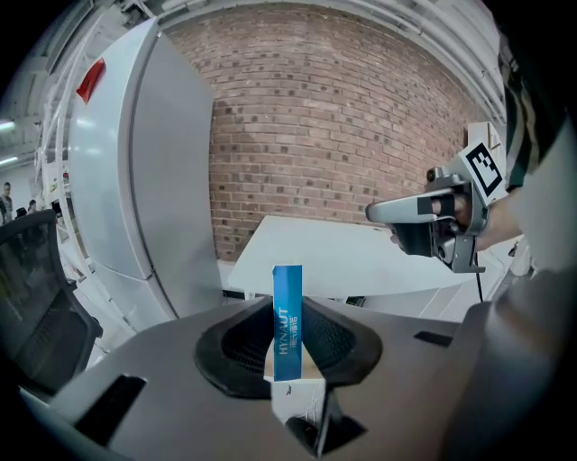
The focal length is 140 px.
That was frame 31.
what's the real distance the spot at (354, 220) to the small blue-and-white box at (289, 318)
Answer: 93.7 cm
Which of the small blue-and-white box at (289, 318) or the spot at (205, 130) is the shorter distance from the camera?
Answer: The small blue-and-white box at (289, 318)
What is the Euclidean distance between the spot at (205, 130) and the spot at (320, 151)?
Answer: 65.7 cm
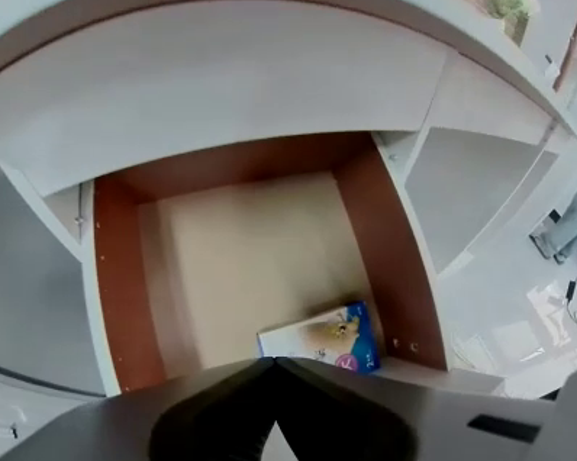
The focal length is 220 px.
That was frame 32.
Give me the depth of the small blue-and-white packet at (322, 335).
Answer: 22.2 cm
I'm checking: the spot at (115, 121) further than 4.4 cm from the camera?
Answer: Yes
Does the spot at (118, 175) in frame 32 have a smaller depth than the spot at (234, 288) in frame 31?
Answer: Yes
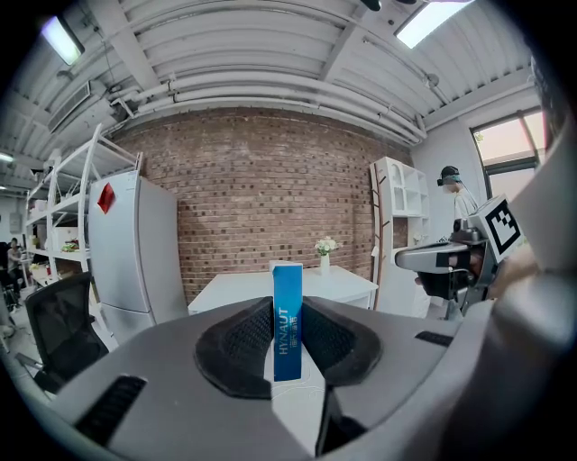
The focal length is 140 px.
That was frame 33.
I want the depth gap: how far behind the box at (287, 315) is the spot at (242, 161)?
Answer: 114.4 cm
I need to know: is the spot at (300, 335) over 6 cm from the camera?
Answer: Yes
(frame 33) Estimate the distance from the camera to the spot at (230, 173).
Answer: 121.6 cm
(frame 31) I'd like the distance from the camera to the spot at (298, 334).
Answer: 9.1 cm
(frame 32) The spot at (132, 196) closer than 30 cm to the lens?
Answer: Yes
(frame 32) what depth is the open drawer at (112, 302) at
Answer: 14.3 cm
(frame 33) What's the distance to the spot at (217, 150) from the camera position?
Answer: 118.0 cm
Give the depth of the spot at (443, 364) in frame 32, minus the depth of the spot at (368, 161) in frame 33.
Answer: -141.3 cm
